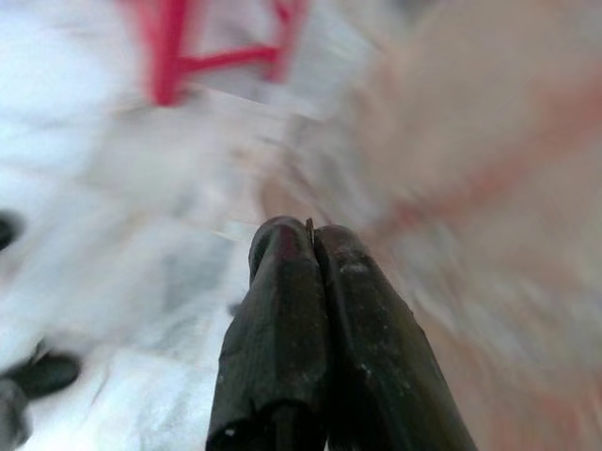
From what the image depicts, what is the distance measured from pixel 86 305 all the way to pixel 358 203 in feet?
1.813

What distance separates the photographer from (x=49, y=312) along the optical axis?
2.195 ft

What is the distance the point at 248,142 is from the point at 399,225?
22.91 inches

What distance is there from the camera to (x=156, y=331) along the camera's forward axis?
2.365 ft

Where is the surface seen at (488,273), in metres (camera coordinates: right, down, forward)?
(0.153, 0.046, 0.306)

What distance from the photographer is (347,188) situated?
45.4 centimetres

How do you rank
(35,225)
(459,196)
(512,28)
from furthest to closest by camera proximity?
(35,225), (459,196), (512,28)

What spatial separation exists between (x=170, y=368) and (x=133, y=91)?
0.598m

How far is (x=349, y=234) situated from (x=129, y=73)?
0.925 m

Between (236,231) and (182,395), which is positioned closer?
(182,395)

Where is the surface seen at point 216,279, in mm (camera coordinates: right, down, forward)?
(-171, 130, 791)

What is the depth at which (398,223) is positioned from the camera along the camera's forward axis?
0.388m

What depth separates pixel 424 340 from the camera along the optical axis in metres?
0.062

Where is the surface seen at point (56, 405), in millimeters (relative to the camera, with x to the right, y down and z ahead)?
(-402, 315, 629)

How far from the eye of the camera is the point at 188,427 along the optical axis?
68.9 centimetres

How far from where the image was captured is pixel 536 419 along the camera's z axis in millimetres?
305

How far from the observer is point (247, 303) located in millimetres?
67

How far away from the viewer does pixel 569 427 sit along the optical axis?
0.282 metres

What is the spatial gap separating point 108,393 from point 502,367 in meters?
0.639

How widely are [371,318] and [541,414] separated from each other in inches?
13.10

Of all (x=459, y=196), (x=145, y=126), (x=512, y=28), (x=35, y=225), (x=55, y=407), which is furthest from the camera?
(x=145, y=126)

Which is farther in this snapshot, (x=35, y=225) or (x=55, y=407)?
(x=35, y=225)
